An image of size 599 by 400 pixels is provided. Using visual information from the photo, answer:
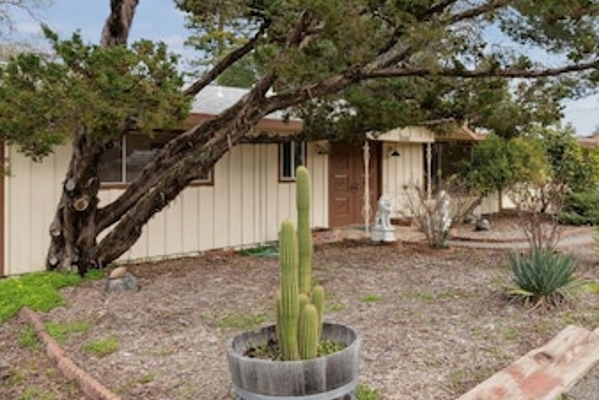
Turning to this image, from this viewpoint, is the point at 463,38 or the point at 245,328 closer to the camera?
the point at 245,328

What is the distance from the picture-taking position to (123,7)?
6.88m

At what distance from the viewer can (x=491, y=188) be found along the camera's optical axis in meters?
13.3

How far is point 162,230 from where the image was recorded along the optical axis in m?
9.39

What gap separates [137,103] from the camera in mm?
5658

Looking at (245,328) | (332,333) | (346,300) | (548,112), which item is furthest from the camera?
(548,112)

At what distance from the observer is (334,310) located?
5.54 metres

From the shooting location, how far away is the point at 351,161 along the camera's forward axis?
12602 mm

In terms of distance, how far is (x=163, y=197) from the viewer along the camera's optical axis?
25.5ft

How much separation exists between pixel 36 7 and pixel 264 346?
22.4 m

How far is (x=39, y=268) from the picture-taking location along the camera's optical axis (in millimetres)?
8314

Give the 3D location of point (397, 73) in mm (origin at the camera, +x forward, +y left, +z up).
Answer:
(7138, -1301, 1649)

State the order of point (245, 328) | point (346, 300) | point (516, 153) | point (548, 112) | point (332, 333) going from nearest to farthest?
point (332, 333) → point (245, 328) → point (346, 300) → point (548, 112) → point (516, 153)

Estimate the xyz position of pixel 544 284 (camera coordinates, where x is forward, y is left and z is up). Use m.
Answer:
(5.11, -2.39, -0.82)

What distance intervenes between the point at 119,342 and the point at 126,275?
2.48 meters

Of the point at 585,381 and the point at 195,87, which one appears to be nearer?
the point at 585,381

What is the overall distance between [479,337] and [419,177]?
34.3ft

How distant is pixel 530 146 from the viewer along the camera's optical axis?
13518 mm

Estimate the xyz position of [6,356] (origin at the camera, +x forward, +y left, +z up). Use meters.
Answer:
(4.82, 2.31, -1.26)

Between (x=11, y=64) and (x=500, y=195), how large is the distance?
12.6m

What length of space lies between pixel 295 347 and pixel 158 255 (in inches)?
263

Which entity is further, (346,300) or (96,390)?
(346,300)

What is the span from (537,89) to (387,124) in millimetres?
2446
